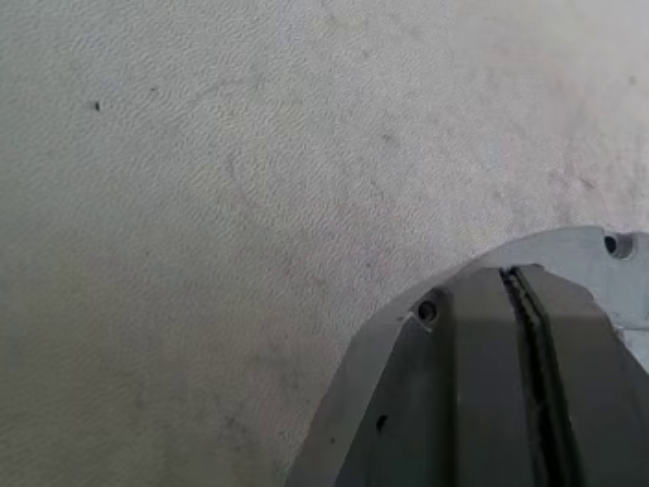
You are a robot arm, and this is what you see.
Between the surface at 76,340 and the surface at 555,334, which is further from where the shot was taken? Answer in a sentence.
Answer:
I'd go with the surface at 76,340.
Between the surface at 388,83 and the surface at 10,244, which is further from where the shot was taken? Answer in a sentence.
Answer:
I'd go with the surface at 388,83.
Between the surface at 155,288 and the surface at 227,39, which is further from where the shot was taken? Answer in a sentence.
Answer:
I'd go with the surface at 227,39.
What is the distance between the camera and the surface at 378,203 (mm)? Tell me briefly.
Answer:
159mm or so.
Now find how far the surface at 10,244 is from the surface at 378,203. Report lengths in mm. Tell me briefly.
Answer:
~75mm
